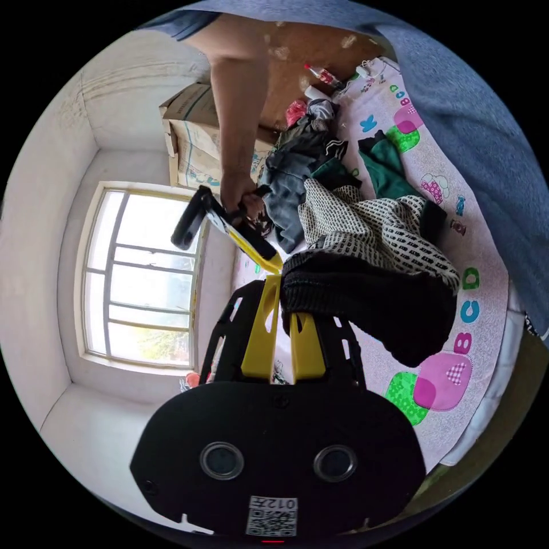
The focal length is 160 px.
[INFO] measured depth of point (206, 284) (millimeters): 1927
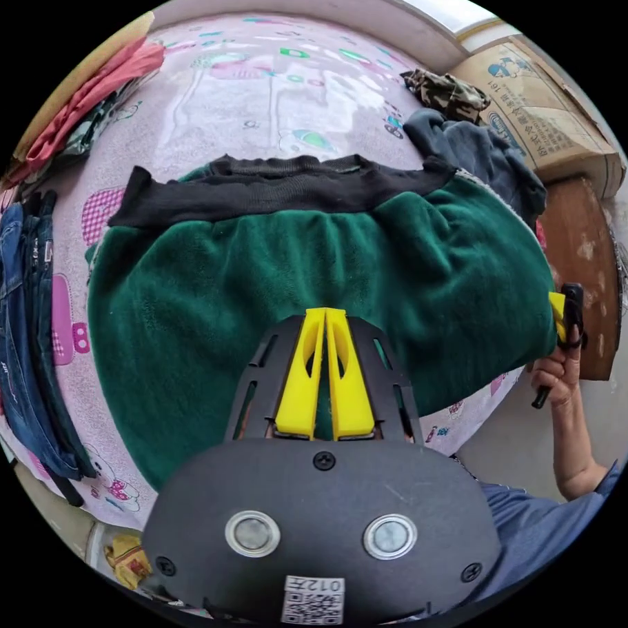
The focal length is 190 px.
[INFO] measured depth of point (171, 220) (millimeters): 136
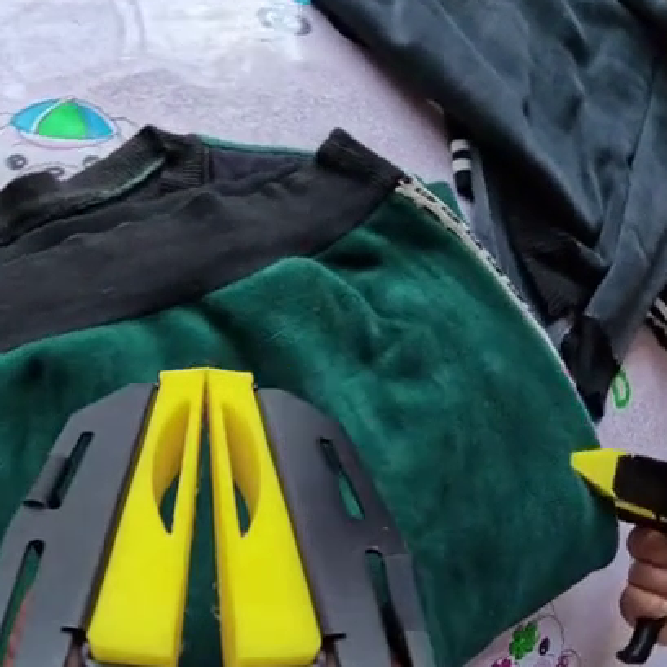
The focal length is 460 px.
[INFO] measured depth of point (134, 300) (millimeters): 205
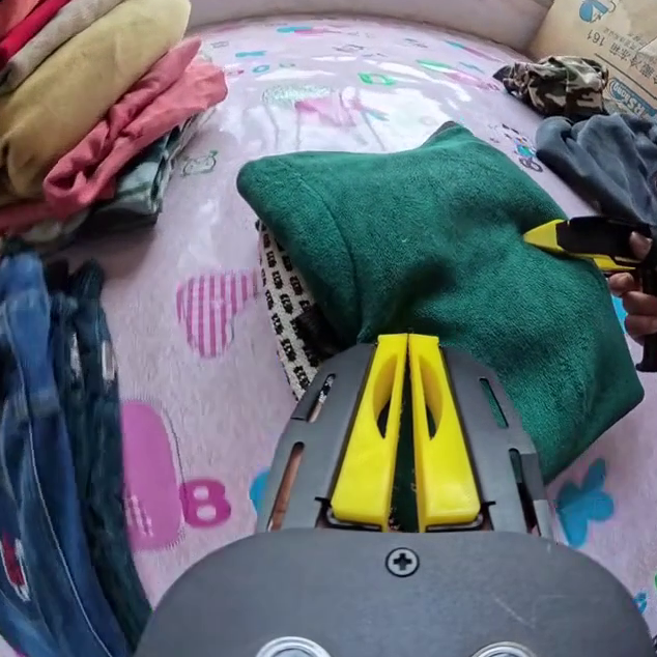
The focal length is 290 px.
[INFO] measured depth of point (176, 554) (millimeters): 174
